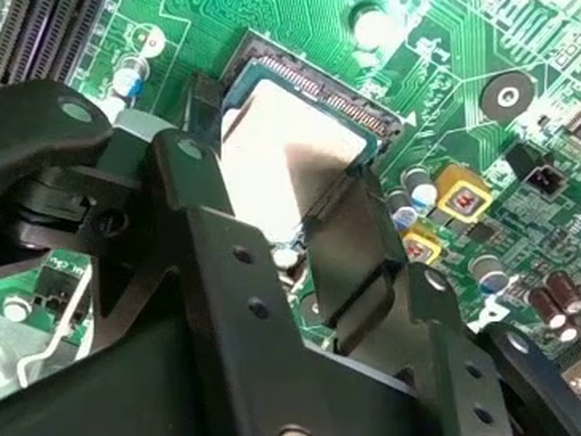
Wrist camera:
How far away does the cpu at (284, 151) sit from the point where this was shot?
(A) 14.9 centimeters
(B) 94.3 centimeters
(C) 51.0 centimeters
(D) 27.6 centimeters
(A)
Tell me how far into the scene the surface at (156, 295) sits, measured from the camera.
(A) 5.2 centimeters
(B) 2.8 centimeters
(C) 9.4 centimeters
(C)
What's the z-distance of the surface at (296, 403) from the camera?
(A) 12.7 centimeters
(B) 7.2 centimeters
(B)
